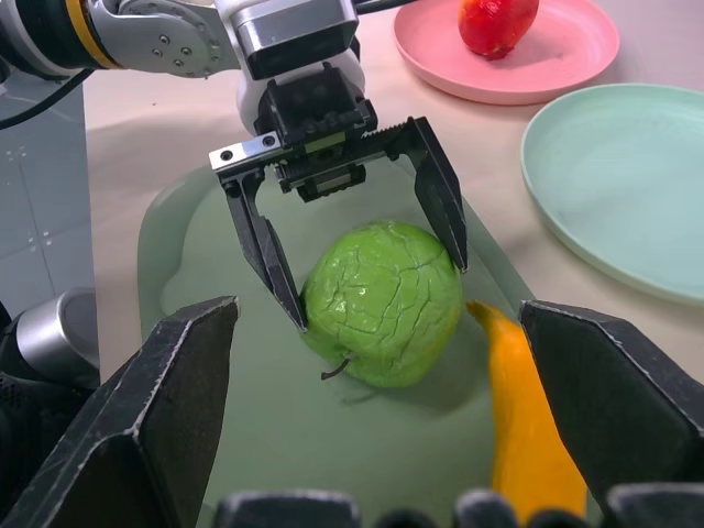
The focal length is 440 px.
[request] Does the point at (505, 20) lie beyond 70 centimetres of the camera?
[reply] No.
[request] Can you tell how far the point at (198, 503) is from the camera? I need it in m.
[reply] About 0.07 metres from the camera.
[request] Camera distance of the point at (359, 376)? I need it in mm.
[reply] The point at (359, 376) sits about 196 millimetres away.
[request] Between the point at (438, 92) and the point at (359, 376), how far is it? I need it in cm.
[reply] About 26 centimetres apart.
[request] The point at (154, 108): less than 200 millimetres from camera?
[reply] No.
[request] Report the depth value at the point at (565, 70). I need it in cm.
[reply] Somewhere near 37 centimetres.
